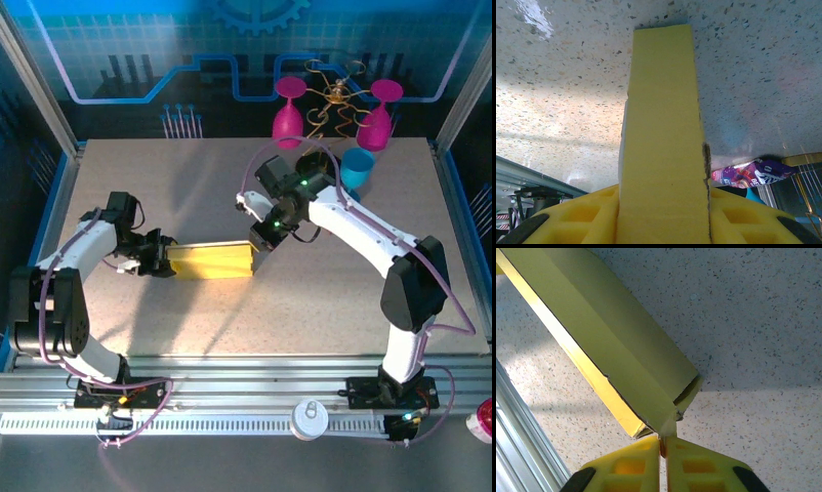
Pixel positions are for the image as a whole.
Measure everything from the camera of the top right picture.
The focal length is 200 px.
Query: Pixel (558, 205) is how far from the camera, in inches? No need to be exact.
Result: Around 3 in
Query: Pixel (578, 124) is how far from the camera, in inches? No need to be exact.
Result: Around 8 in
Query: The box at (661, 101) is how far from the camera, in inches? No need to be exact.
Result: Around 3 in
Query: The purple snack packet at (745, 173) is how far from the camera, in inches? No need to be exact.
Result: Around 17 in
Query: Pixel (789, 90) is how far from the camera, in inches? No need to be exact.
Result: Around 7 in
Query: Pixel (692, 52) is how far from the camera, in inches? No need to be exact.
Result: Around 4 in
